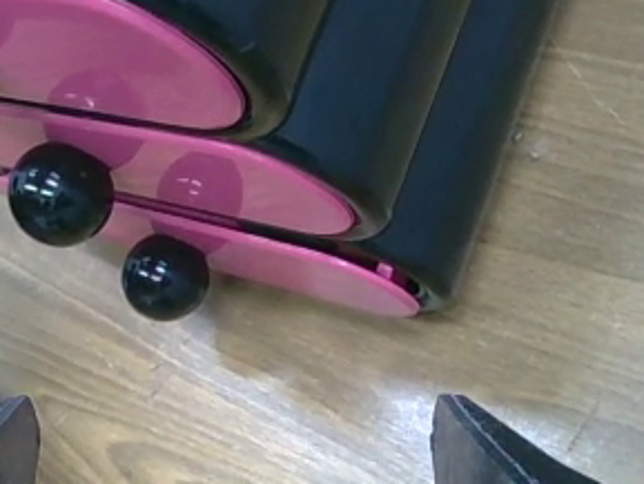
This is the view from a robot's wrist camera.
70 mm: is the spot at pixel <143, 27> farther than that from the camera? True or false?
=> true
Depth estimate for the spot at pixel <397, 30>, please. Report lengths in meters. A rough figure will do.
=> about 0.21 m
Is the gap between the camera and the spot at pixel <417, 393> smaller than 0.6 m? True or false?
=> true
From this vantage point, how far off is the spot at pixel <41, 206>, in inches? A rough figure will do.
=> about 10 in
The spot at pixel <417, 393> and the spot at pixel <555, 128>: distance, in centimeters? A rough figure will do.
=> about 10 cm
